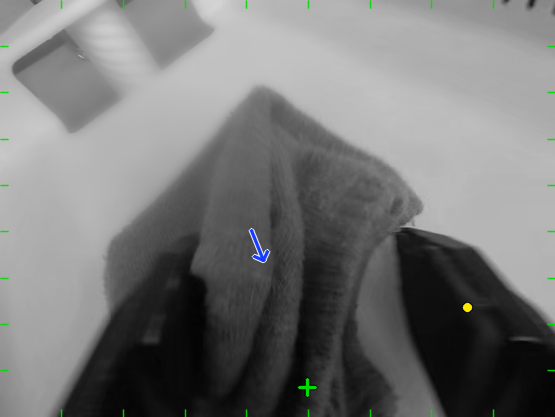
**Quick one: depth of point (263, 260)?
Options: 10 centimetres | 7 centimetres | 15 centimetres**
7 centimetres

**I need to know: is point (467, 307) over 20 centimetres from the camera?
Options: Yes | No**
No

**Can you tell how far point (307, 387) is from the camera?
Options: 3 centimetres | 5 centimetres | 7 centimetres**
7 centimetres

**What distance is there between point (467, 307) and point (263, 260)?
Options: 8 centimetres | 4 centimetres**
4 centimetres

